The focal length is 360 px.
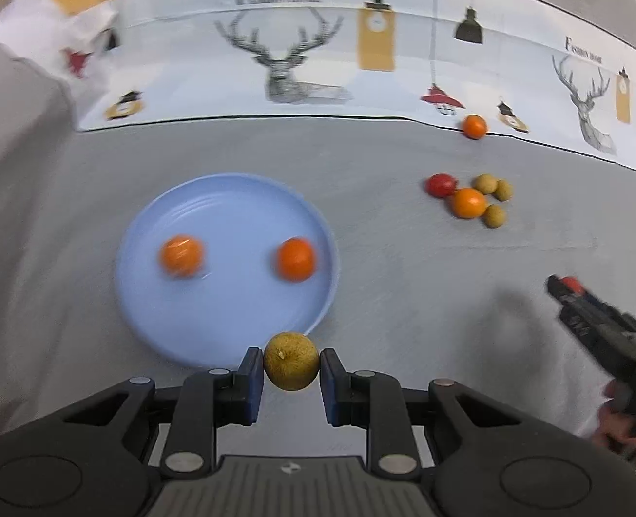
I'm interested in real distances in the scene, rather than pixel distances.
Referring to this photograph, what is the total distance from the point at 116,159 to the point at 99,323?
0.704 feet

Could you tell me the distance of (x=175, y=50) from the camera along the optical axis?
474 mm

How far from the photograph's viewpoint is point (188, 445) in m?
0.06

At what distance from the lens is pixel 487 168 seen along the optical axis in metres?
0.45

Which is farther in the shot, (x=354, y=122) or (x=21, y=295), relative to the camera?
(x=354, y=122)

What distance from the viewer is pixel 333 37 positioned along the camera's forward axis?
0.50 metres

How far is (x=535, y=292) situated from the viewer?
357 millimetres

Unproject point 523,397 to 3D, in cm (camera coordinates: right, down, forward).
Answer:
(20.1, 13.1, 29.1)

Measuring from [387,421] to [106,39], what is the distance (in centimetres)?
62.2

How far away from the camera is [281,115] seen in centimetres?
45.1

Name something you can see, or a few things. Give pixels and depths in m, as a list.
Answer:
- tan fruit (291, 361): 0.129 m
- blue plate (225, 342): 0.288 m

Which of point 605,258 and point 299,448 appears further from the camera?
point 605,258

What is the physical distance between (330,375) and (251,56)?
53.4cm

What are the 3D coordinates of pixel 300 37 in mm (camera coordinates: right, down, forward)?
(-22, -347, 491)

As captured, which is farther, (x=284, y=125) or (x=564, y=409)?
(x=284, y=125)

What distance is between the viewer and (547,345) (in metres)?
0.32

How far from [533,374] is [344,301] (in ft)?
0.69

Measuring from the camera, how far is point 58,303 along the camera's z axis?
0.28 m
